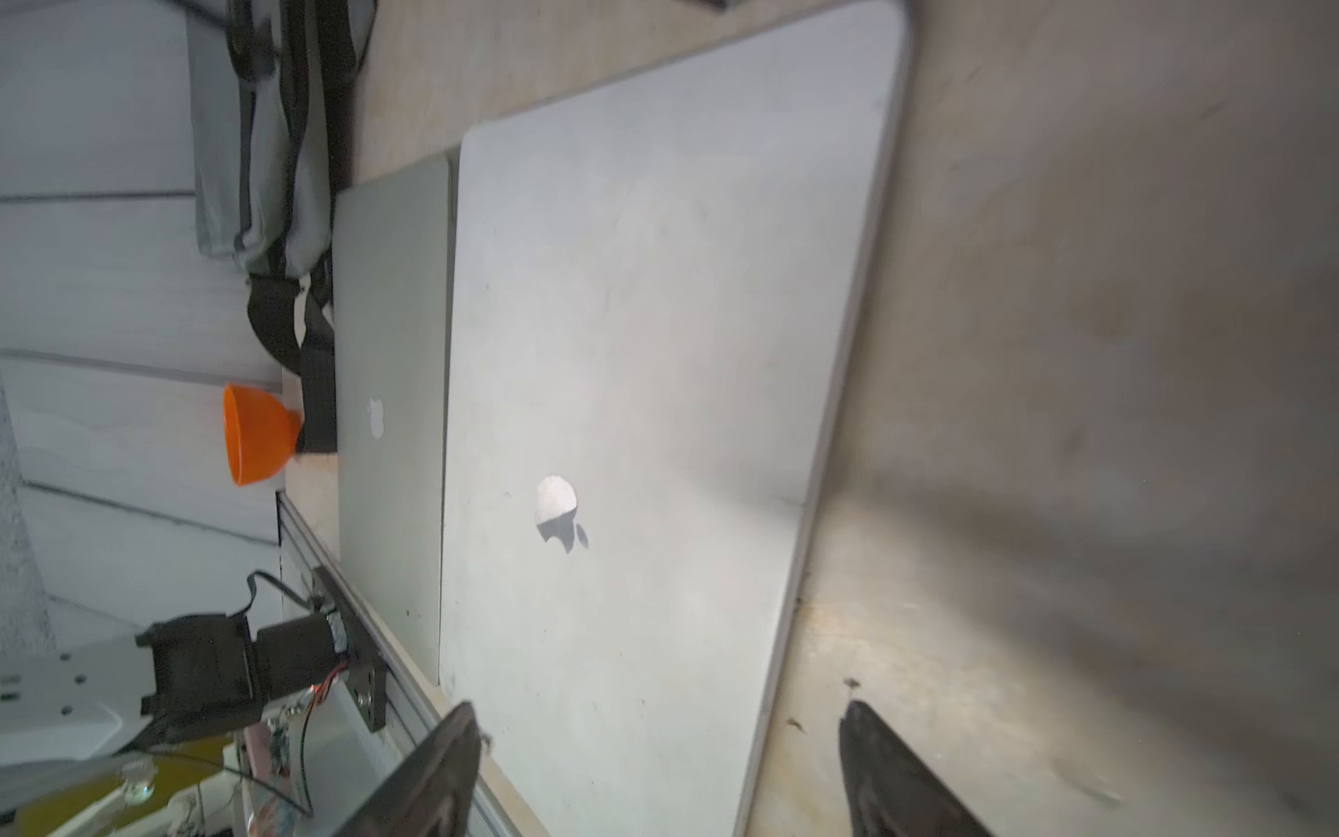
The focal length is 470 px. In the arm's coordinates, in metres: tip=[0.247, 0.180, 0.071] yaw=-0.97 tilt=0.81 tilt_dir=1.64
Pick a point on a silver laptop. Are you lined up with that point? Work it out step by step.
Silver laptop: pixel (392, 216)
Spot straight below the gripper: (793, 611)
Offset right in the image ≈ -0.259 m
Offset up in the image ≈ 0.156 m
Image right, in the arm's axes = (cos(yaw), sin(yaw)) = (cos(-0.97), sin(-0.97)) = (0.565, -0.825)
Image up, in the arm's axes = (-sin(yaw), cos(yaw)) = (0.825, 0.565)
Move = offset right × image right + offset up × image up = -0.259 × (0.565, -0.825) + 0.156 × (0.825, 0.565) = (-0.018, 0.302) m
Target = tip + move = (0.247, 0.180) + (-0.018, 0.302) = (0.229, 0.482) m
Distance to move = √((-0.018)² + 0.302²) = 0.303 m
Lined up (within 0.02 m)? 0.303 ≥ 0.02, so no
